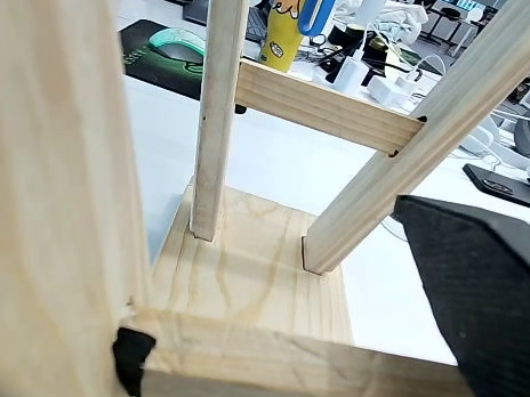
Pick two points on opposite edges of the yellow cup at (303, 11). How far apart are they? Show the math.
Actual span: about 9.4 cm
Endpoints: (274, 1), (327, 19)
Apparent span = sqrt((327 - 274)^2 + (19 - 1)^2) = 56 px
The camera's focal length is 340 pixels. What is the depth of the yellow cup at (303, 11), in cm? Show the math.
Distance = focal length * actual span / apparent span = 340 * 9.4 / 56 = 57.1 cm
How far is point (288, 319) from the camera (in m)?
0.20
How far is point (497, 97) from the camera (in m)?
0.17
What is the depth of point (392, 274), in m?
0.28
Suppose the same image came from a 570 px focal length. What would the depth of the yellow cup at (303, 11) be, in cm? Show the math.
Distance = focal length * actual span / apparent span = 570 * 9.4 / 56 = 95.7 cm
